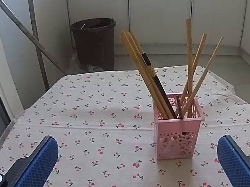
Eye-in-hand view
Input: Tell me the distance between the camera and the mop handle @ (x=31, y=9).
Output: 591 millimetres
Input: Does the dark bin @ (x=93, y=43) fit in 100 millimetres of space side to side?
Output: no
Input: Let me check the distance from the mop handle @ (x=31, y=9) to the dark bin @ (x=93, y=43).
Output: 443 millimetres
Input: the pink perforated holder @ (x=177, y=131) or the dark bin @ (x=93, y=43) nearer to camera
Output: the pink perforated holder
